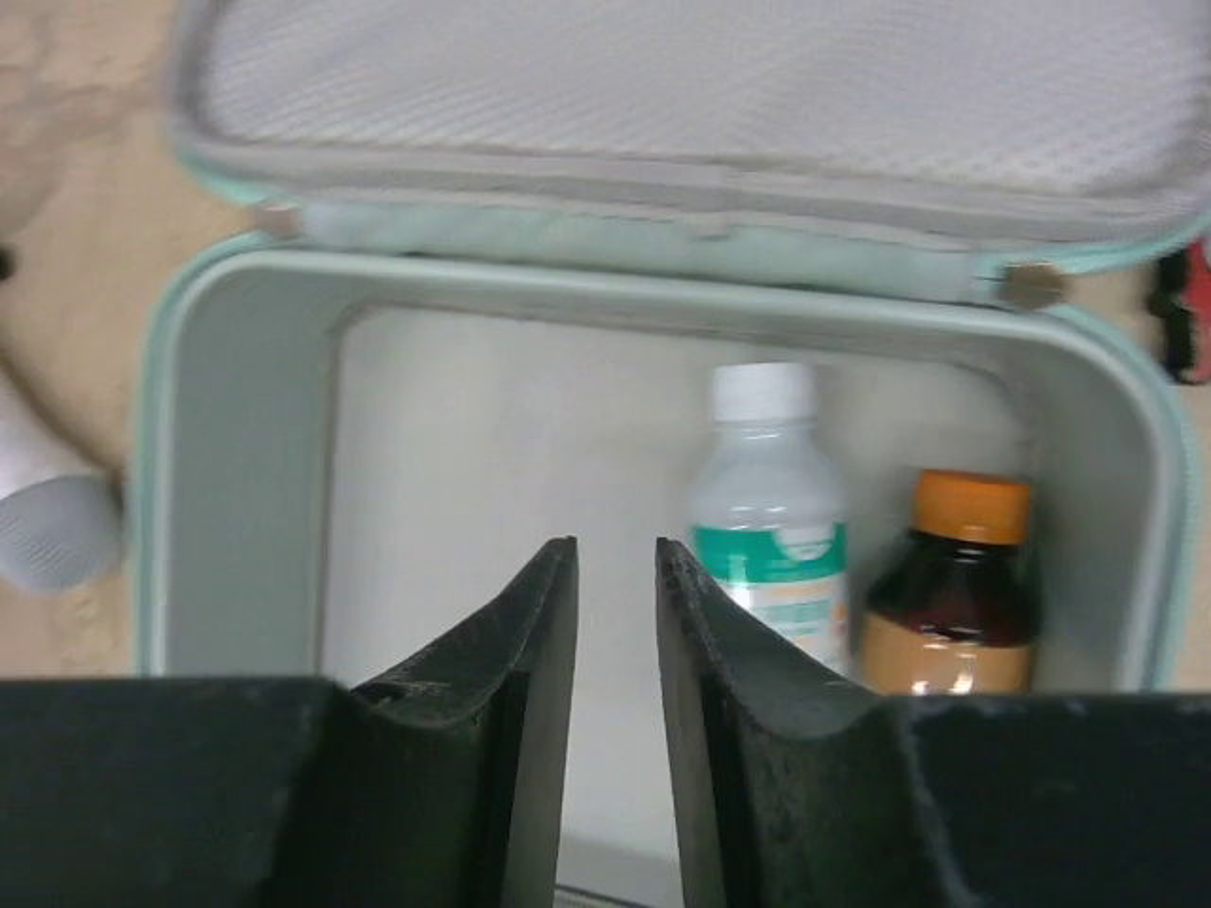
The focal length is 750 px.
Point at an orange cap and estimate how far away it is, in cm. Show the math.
Pixel: (977, 509)
Endpoints: (966, 540), (975, 474)
Apparent span = sqrt((975 - 966)**2 + (540 - 474)**2) = 67 px
Actual span ~ 1.7 cm
Distance = focal length * actual span / apparent span = 750 * 1.7 / 67 = 19.0 cm
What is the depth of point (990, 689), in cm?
19.1
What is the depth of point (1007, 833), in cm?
3.0
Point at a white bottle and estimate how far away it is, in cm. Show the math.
Pixel: (767, 500)
Endpoints: (691, 521), (843, 516)
Apparent span = sqrt((843 - 691)**2 + (521 - 516)**2) = 152 px
Actual span ~ 4.2 cm
Distance = focal length * actual span / apparent span = 750 * 4.2 / 152 = 20.7 cm
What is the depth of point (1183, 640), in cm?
22.4
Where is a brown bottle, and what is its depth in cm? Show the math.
Pixel: (952, 615)
Endpoints: (875, 582), (1020, 582)
Apparent span = 1020 - 875 = 145 px
Actual span ~ 3.7 cm
Distance = focal length * actual span / apparent span = 750 * 3.7 / 145 = 19.1 cm
